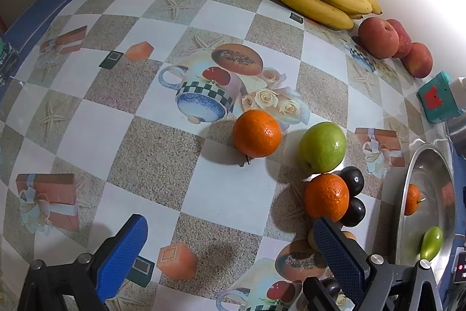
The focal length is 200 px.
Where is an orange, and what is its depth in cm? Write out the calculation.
Position in the image: (257, 134)
Opposite edges: (239, 116), (274, 151)
Size in the image = √((274 − 239)² + (151 − 116)²) = 49 px
Actual size ≈ 3.6 cm
Depth = focal length × actual size / size in the image = 200 × 3.6 / 49 = 14.7 cm
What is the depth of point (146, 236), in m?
0.107
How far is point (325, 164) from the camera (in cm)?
14.1
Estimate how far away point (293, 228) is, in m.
0.154
